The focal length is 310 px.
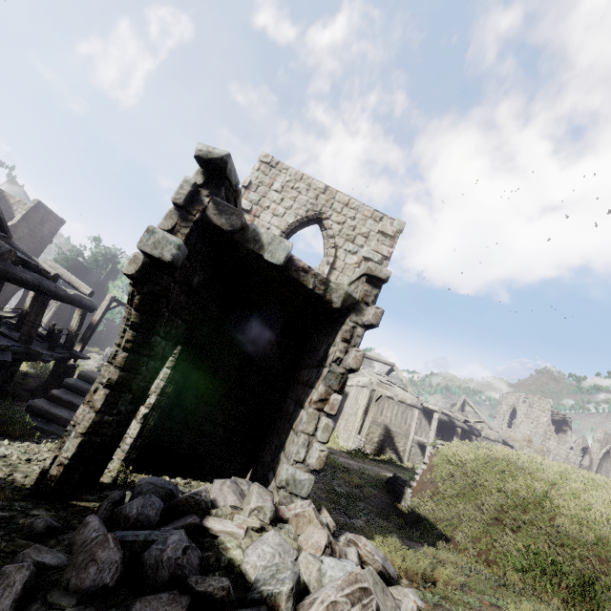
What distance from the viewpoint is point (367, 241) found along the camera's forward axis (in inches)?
446

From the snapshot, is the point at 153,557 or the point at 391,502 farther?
the point at 391,502

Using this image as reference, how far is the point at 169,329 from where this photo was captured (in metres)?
5.44

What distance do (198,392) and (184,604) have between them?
24.8 ft

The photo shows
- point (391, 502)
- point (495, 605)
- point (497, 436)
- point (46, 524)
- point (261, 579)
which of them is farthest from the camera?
point (497, 436)

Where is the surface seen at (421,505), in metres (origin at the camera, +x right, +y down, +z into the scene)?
(4.09, 7.06, 10.78)

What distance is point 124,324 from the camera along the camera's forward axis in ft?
15.1

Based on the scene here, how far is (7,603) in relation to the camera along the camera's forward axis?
2156mm

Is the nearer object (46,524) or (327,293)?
(46,524)

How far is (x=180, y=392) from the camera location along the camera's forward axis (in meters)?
9.09

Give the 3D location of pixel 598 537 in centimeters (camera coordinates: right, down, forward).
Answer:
(643, 509, 671)

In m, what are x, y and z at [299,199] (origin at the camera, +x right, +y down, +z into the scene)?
(-0.23, -3.91, 11.22)

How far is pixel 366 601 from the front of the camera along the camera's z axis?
233 centimetres

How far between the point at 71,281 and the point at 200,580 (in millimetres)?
14860

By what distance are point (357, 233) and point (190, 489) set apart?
30.6 ft

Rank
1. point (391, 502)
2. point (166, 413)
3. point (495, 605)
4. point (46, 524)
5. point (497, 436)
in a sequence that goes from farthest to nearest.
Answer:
point (497, 436)
point (391, 502)
point (166, 413)
point (495, 605)
point (46, 524)

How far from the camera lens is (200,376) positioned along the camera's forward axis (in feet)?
31.0

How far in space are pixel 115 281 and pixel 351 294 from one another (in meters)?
31.4

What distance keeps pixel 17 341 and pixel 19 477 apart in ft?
27.3

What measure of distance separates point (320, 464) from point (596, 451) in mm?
46776

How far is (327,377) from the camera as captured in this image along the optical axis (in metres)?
5.38

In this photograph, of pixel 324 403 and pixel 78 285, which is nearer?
pixel 324 403

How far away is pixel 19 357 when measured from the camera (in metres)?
10.4
